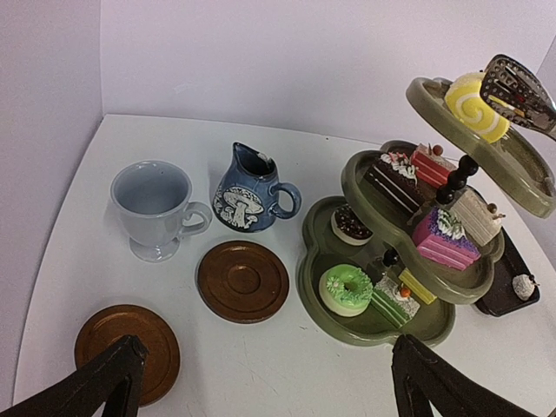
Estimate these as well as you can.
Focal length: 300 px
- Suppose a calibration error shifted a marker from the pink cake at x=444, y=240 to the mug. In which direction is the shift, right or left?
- left
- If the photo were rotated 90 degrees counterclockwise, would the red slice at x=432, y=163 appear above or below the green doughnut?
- above
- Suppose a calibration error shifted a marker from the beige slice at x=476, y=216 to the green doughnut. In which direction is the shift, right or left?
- left
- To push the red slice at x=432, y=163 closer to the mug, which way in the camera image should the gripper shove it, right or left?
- left
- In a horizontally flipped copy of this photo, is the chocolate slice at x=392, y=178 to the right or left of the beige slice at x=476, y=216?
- right
